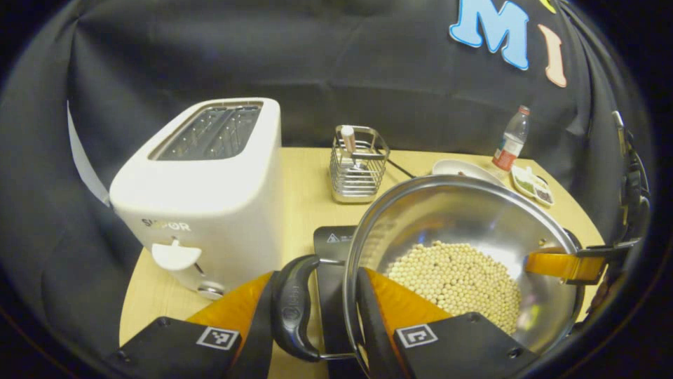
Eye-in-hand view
Going by depth from the camera, is the point at 205,26 the nearer one relative to the point at 486,168? Reply YES or NO. -> YES
Verify: the point at 318,98 has smaller depth from the camera than the point at 351,234. Reply YES or NO. -> NO
So is the point at 350,290 further from the camera than 20 centimetres, would you say? Reply YES or NO. -> NO
how far away is the point at 318,99 from the camera in this shot
[cm] -> Its depth is about 44.9 centimetres.
